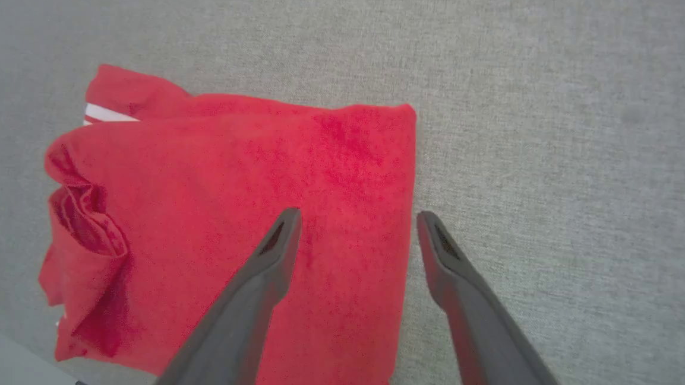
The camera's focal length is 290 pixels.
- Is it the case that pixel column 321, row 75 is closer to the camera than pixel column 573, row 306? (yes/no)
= No.
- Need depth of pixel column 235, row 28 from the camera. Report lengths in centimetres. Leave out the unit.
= 20.0
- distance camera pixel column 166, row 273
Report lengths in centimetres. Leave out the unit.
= 15.6
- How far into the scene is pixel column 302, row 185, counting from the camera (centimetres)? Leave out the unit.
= 14.6
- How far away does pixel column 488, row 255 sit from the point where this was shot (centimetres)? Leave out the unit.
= 13.2
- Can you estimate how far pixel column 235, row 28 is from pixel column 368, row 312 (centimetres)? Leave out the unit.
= 20.0
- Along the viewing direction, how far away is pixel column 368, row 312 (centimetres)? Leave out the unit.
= 13.7
